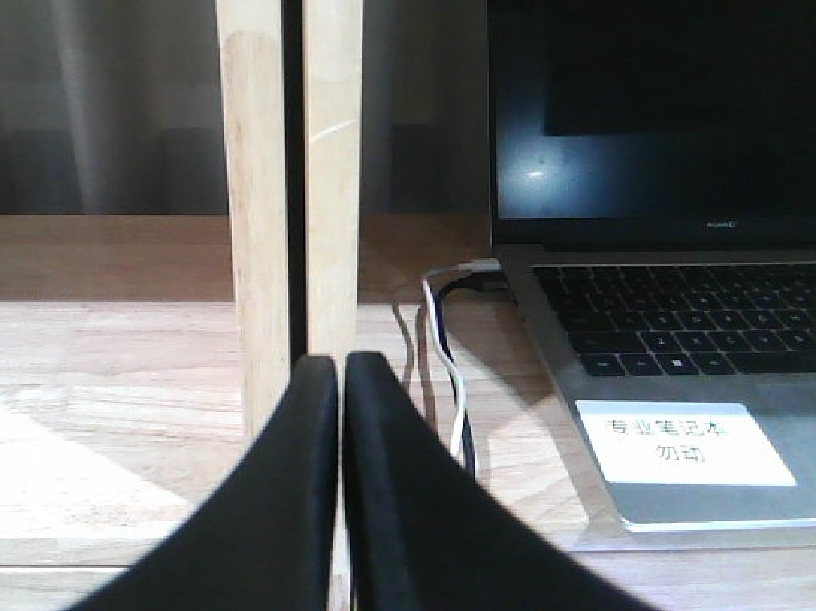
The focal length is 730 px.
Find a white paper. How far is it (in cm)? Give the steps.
Position in the image: (647, 442)
Edge pixels: (590, 441), (772, 445)
Size in pixels = √((772 − 590)² + (445 − 441)²) = 182 px
True size ≈ 7.7 cm
Depth = focal length × true size / size in pixels = 730 × 7.7 / 182 = 30.9 cm
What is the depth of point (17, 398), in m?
0.334
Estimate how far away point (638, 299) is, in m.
0.421
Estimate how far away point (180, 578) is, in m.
0.064
